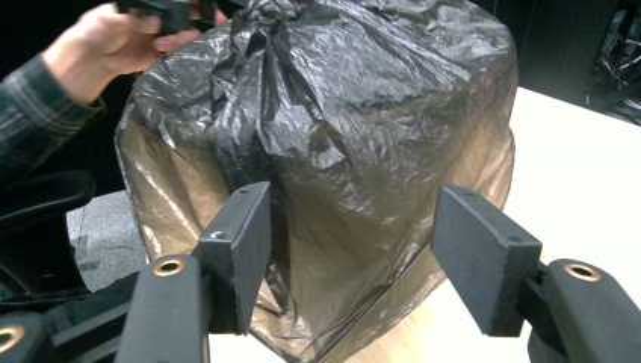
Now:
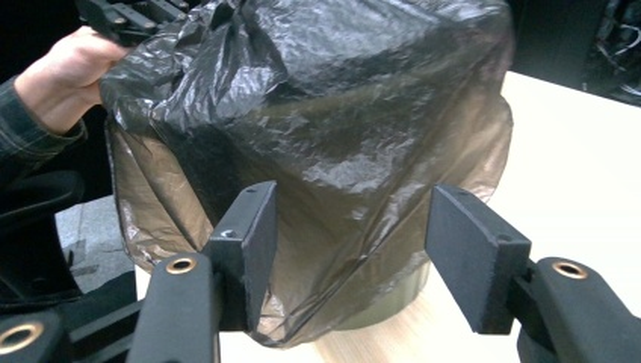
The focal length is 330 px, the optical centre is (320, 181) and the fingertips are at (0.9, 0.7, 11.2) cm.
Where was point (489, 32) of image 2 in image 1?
[498, 73]
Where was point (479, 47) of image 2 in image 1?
[490, 87]
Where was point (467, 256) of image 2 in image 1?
[476, 257]
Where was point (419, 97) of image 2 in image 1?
[440, 136]
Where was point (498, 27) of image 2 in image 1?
[505, 68]
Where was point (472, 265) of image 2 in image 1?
[481, 266]
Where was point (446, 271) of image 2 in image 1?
[454, 273]
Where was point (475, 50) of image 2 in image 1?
[486, 90]
